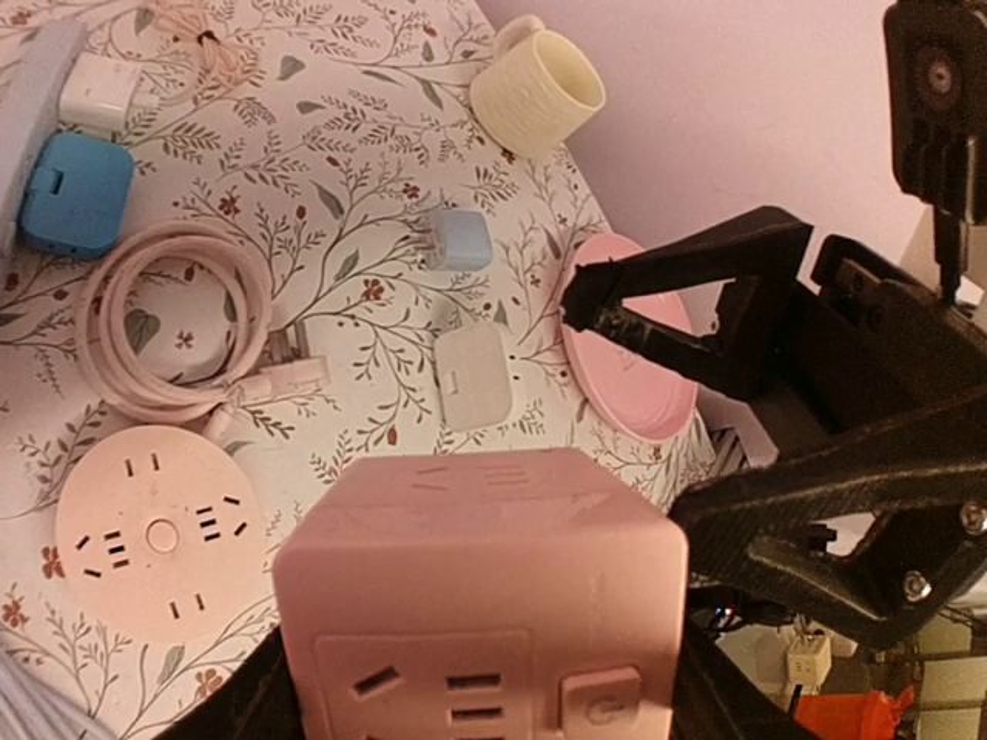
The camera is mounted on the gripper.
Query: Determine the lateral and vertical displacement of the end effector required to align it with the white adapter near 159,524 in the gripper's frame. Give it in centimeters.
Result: left 14.5 cm, then down 5.9 cm
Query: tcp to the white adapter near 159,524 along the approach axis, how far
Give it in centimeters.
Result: 8.0 cm
